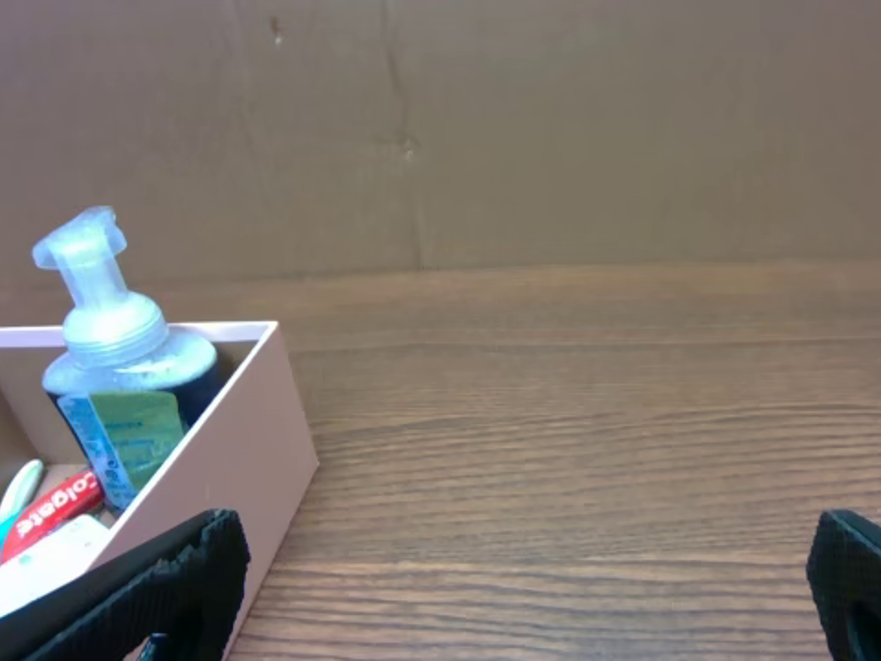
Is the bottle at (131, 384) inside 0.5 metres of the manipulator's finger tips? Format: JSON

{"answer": true}

